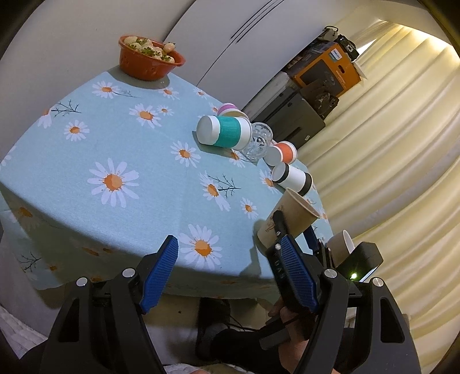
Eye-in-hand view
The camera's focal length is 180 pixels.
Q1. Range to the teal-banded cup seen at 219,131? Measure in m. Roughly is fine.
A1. approx. 0.30 m

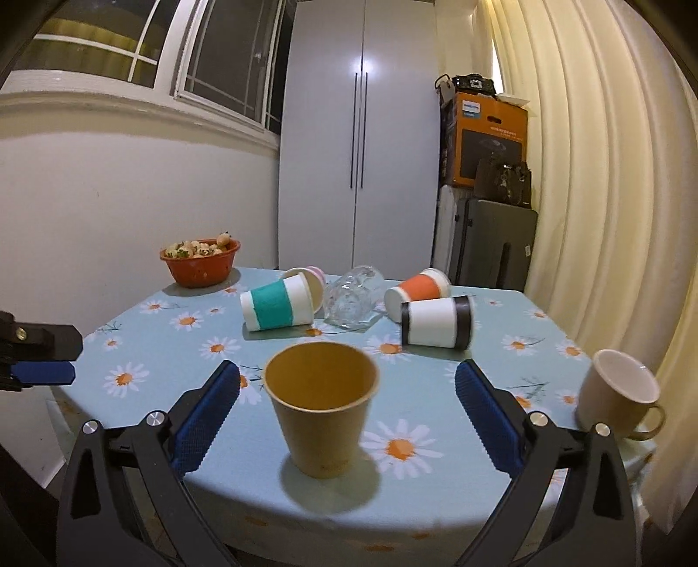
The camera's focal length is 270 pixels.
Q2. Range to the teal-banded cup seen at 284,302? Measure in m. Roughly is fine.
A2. approx. 0.34 m

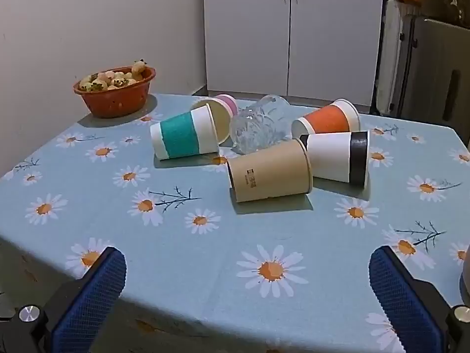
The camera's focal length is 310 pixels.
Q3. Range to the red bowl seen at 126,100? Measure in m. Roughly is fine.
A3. approx. 0.57 m

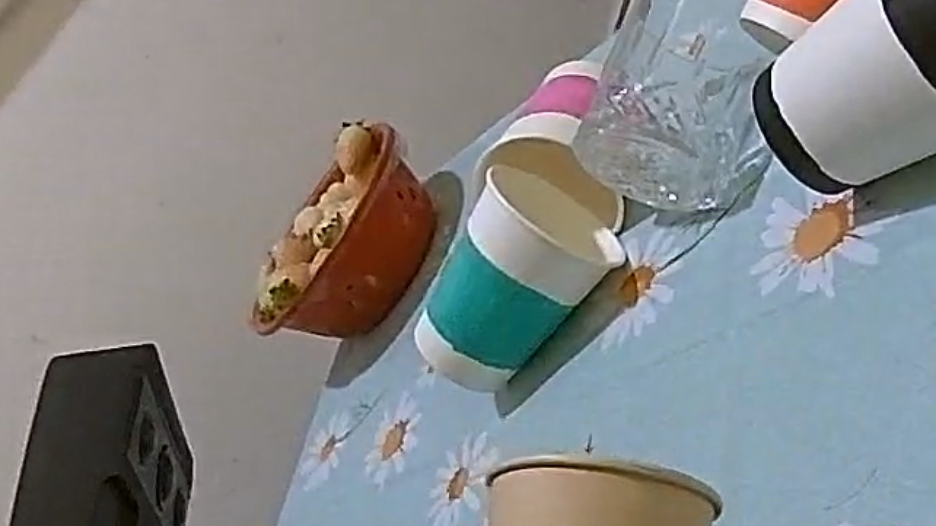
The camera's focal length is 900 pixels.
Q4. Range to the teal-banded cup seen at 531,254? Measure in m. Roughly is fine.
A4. approx. 0.39 m

